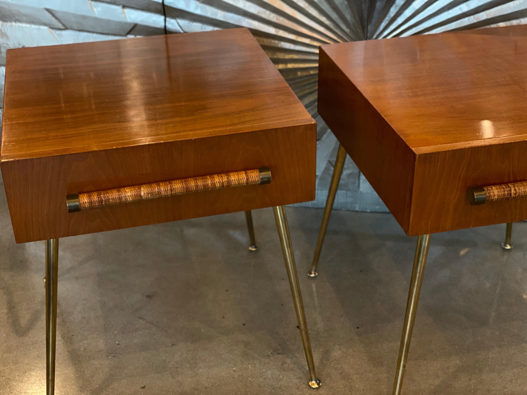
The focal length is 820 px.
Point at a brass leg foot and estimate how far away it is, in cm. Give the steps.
Pixel: (294, 289)
Opposite edges: (278, 206), (315, 387)
Apparent size = √((315 − 278)² + (387 − 206)²) = 185 px
True size ≈ 34.3 cm
Distance = focal length × true size / apparent size = 820 × 34.3 / 185 = 152.0 cm
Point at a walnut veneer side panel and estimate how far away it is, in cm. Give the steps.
Pixel: (367, 139)
Opposite edges: (320, 50), (408, 224)
Apparent size = √((408 − 320)² + (224 − 50)²) = 195 px
True size ≈ 33.6 cm
Distance = focal length × true size / apparent size = 820 × 33.6 / 195 = 141.3 cm
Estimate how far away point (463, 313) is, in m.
1.759
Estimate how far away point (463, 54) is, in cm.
157.0
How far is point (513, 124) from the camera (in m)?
1.297
